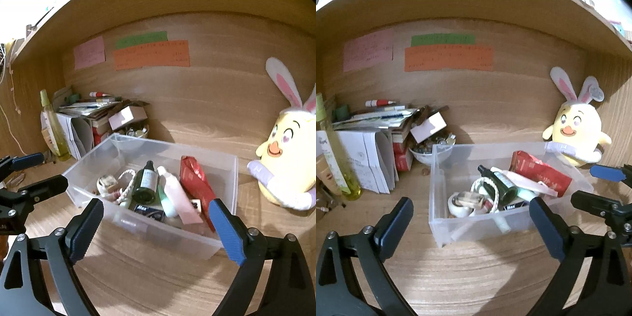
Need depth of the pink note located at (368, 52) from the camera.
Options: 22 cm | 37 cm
22 cm
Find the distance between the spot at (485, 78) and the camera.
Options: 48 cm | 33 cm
33 cm
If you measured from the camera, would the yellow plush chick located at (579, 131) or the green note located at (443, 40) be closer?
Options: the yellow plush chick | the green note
the green note
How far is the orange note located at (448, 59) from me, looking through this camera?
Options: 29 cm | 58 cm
29 cm
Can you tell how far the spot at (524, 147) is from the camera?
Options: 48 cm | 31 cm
31 cm
